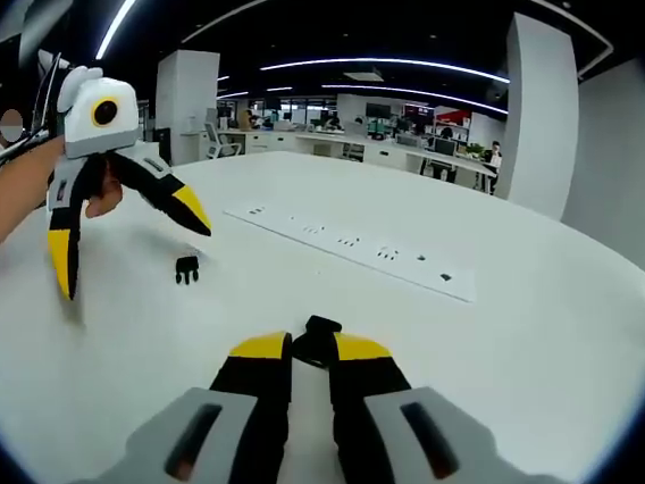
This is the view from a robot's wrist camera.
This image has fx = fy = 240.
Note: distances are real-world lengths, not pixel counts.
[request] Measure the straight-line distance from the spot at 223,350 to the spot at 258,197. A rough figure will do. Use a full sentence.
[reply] In the real scene, the spot at 223,350 and the spot at 258,197 are separated by 276 mm, point to point.
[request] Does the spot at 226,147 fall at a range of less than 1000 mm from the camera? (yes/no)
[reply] No
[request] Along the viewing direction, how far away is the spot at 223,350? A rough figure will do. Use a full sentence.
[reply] Relative to the camera, the spot at 223,350 sits at a depth of 117 mm.
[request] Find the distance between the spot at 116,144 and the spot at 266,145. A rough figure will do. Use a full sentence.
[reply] The Euclidean distance from the spot at 116,144 to the spot at 266,145 measures 2669 mm.
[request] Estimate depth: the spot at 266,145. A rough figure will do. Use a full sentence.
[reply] The range from the camera to the spot at 266,145 is 2565 mm.
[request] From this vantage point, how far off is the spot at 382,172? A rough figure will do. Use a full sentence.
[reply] From the viewpoint of this photo, the spot at 382,172 is 640 mm away.
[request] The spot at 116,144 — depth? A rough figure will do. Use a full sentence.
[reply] The distance between the lens and the spot at 116,144 is 144 mm.
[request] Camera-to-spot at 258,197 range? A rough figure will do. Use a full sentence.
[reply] The camera sees the spot at 258,197 at a depth of 355 mm.
